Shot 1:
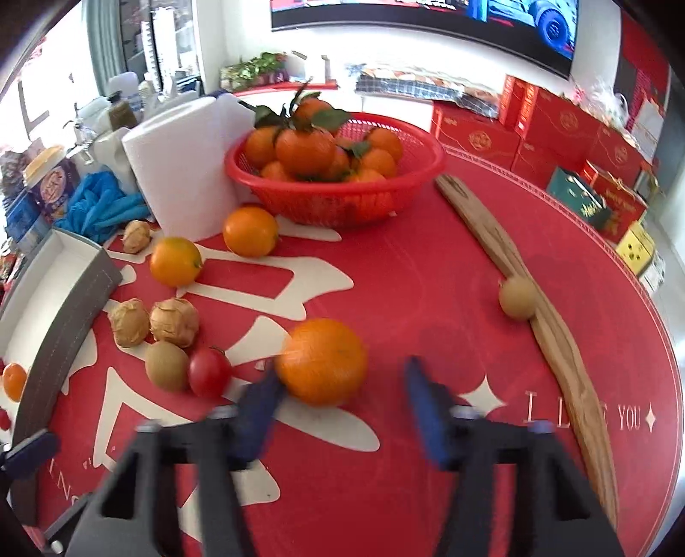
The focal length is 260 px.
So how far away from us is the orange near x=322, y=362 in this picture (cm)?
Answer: approximately 9.5 centimetres
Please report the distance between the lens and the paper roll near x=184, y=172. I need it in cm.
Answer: approximately 13.8 centimetres
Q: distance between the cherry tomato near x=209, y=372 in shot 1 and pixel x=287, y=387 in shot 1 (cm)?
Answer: approximately 3.8 centimetres
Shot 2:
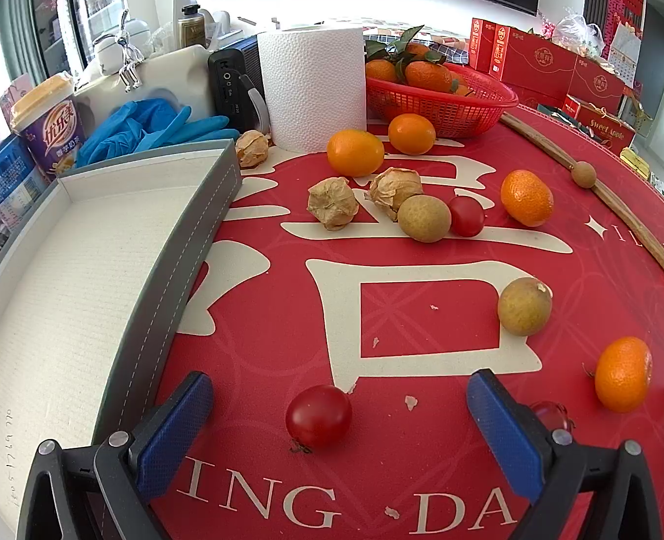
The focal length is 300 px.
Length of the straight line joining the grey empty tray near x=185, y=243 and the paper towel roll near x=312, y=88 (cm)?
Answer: approximately 13.6 centimetres
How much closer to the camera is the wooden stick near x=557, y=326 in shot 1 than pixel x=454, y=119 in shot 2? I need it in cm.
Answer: 8.3 centimetres
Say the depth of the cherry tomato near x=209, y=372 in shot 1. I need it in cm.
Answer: approximately 10.4 centimetres
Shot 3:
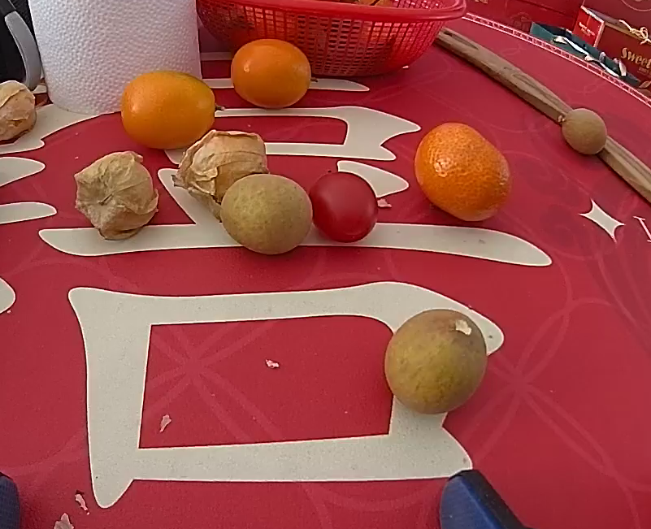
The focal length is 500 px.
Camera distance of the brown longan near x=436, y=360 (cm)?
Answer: approximately 11.4 centimetres
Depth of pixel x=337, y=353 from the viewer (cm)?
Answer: approximately 13.6 centimetres
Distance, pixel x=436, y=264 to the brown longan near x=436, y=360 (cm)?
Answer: approximately 5.9 centimetres
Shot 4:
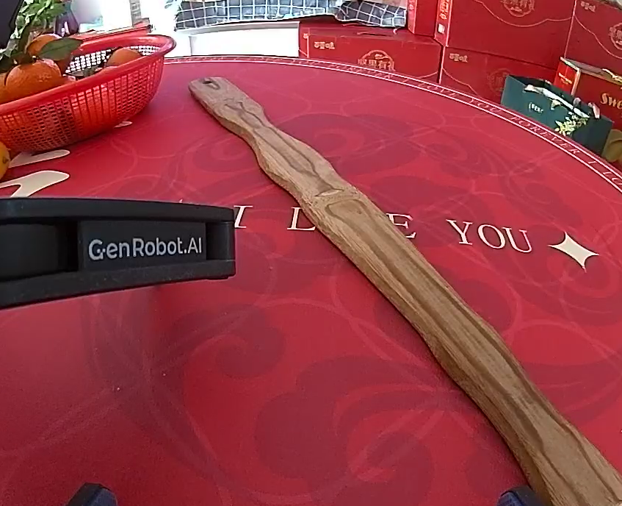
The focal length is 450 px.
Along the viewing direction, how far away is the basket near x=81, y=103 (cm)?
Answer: approximately 25.5 centimetres
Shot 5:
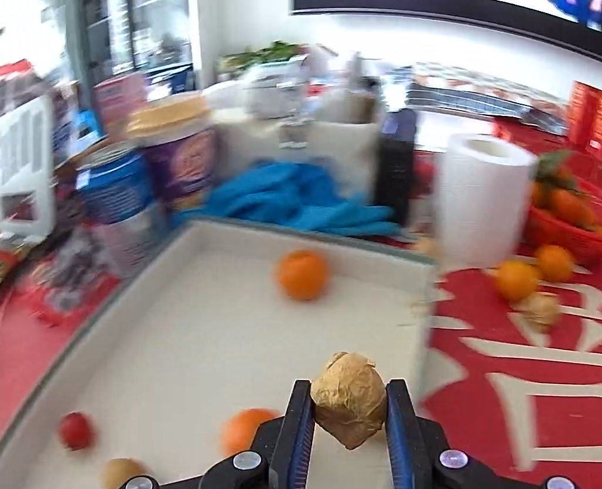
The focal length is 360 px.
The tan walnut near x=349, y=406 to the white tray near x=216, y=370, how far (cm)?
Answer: approximately 13.6 centimetres
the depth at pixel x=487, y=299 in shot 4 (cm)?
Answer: approximately 16.4 centimetres
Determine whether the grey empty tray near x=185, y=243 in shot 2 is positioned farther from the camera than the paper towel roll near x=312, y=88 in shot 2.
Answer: nope
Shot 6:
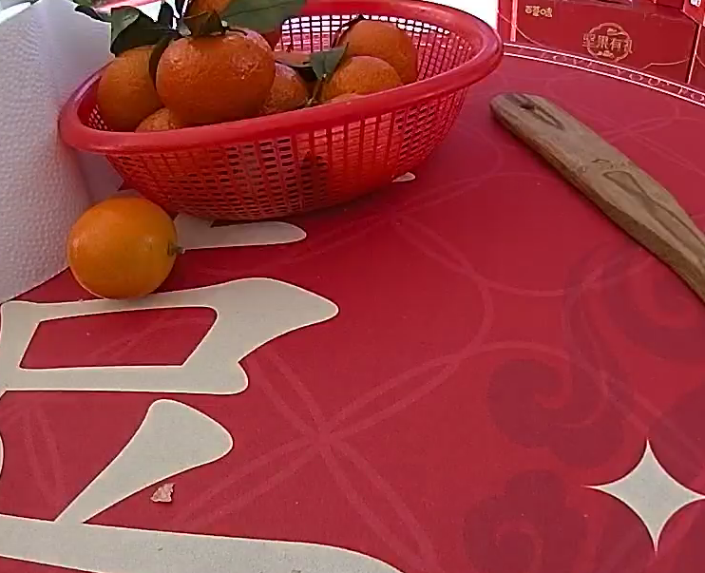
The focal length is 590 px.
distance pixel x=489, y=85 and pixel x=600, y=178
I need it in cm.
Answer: approximately 11.6 centimetres
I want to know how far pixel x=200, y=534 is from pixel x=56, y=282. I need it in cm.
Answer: approximately 12.7 centimetres
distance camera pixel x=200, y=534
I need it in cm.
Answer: approximately 11.8 centimetres
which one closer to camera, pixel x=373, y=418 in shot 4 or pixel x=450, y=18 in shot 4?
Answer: pixel x=373, y=418 in shot 4
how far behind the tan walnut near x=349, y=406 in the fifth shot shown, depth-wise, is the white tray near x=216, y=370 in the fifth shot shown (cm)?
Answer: approximately 11.5 centimetres
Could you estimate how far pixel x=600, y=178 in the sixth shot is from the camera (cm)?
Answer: approximately 20.1 centimetres
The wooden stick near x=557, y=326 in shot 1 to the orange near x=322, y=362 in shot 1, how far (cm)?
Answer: approximately 14.6 centimetres
